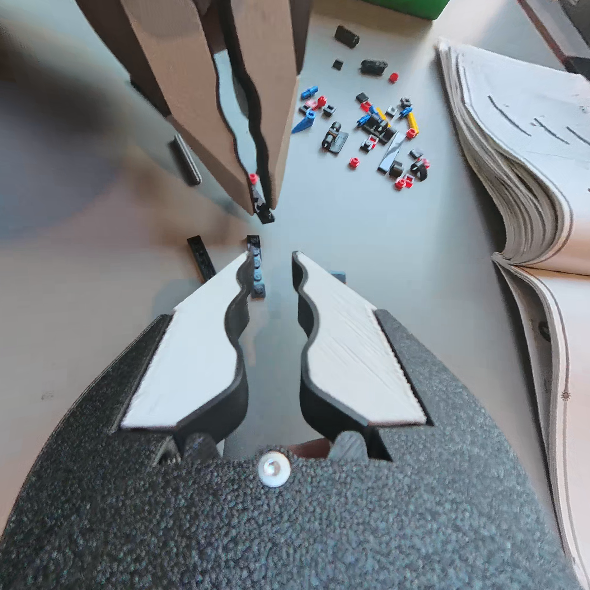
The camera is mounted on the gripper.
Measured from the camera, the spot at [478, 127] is 24.4 cm away.
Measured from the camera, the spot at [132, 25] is 9.8 cm away.
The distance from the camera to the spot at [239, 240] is 17.6 cm.
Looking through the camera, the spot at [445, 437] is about 6.5 cm away.
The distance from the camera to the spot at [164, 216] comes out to 16.8 cm.
